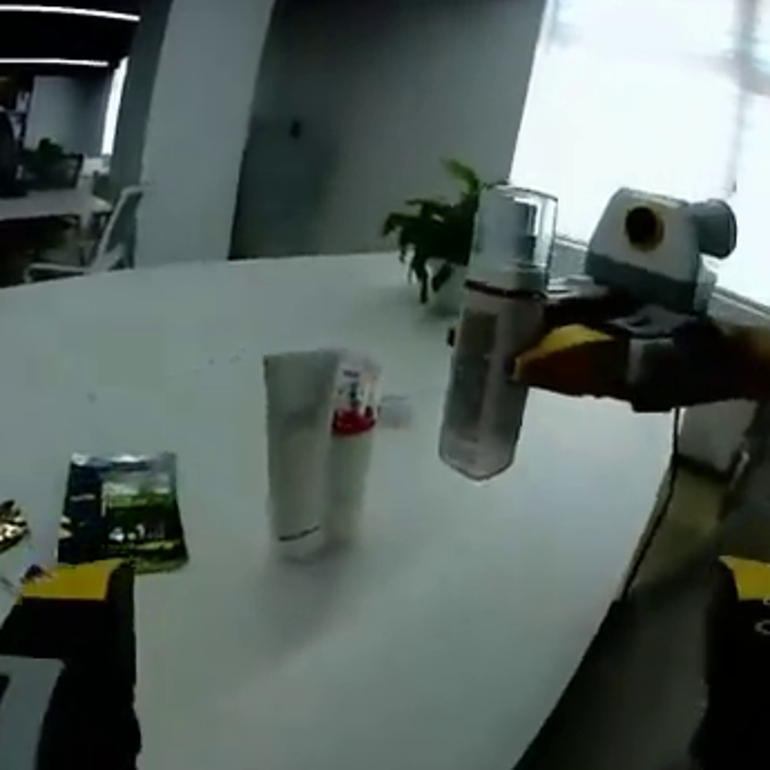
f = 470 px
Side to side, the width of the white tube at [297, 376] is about 4.4 centimeters.
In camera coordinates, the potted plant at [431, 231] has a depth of 108.5 centimeters.
